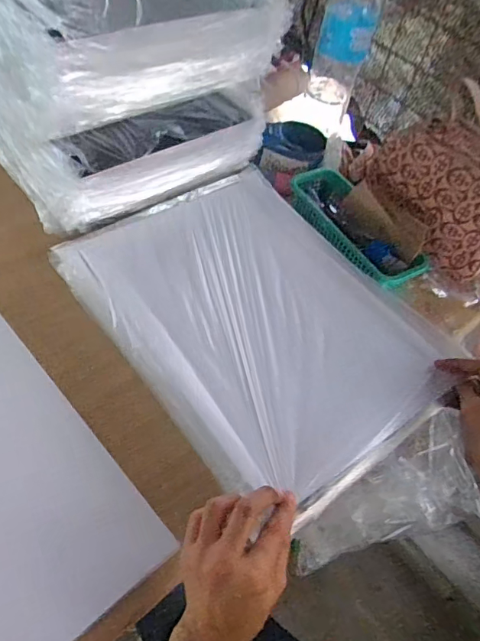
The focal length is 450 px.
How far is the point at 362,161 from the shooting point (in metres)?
0.746

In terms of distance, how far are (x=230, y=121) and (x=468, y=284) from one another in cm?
40.3

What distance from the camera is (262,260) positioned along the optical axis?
21.91 inches

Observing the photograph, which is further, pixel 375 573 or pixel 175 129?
pixel 375 573

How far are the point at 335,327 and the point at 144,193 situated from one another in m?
0.289

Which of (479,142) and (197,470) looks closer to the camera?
(197,470)

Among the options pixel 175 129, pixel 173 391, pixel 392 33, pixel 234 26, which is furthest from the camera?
pixel 392 33

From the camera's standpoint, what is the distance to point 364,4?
0.738 m

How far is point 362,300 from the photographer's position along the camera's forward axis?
0.524 m

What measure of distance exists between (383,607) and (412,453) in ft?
1.267

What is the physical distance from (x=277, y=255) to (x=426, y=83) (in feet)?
1.372

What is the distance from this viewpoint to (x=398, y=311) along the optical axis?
0.514 m

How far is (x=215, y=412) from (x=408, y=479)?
0.479 m

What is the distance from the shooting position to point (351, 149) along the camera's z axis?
769mm

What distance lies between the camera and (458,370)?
46.9 centimetres

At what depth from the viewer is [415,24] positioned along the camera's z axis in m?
0.718

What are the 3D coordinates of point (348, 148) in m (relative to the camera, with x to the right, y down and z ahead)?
(0.172, -0.271, 0.762)

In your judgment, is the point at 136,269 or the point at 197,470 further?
the point at 136,269

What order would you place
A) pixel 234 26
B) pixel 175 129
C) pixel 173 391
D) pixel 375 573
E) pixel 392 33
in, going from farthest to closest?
1. pixel 375 573
2. pixel 392 33
3. pixel 175 129
4. pixel 234 26
5. pixel 173 391

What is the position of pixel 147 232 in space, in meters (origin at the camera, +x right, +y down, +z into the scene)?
(-0.114, -0.105, 0.565)

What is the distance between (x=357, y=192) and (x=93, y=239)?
1.196 feet

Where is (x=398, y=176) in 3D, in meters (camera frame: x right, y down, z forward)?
(0.220, -0.197, 0.661)

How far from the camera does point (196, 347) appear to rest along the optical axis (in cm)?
46.6
